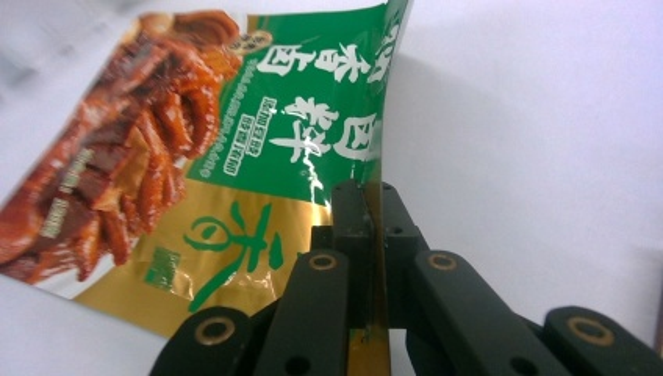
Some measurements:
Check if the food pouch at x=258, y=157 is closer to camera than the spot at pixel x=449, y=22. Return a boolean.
true
